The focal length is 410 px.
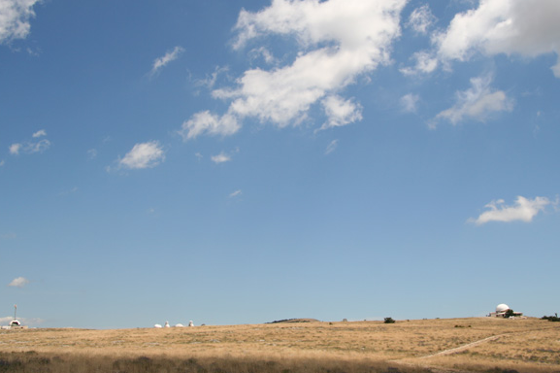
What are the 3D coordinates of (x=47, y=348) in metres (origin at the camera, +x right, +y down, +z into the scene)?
(-21.47, 14.96, 40.29)

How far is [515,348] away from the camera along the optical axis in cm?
4407

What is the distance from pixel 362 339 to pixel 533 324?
40435 millimetres

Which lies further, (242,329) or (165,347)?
(242,329)

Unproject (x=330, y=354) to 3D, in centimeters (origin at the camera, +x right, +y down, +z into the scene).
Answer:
(449, 1457, 3639)

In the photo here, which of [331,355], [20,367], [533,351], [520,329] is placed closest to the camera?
[20,367]

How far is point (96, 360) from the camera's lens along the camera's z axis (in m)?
25.3

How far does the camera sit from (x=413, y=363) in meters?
31.6

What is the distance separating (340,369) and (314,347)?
2220cm

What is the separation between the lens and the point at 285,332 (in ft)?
209

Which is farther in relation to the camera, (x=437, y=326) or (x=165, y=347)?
(x=437, y=326)

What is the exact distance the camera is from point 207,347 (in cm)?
4324

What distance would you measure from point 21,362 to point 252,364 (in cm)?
1207

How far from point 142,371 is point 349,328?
53.7 m

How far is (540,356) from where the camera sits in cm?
3825

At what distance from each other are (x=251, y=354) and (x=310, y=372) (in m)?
11.6

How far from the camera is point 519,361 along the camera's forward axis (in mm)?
34947

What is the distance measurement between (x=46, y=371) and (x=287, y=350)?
24.5m

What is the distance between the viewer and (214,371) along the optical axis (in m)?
23.0

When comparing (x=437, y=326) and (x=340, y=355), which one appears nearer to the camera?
(x=340, y=355)

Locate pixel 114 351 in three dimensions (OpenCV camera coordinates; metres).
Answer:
(-13.33, 13.30, 34.87)

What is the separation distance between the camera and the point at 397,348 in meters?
44.8

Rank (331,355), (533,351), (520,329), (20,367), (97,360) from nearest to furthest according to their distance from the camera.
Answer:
(20,367)
(97,360)
(331,355)
(533,351)
(520,329)
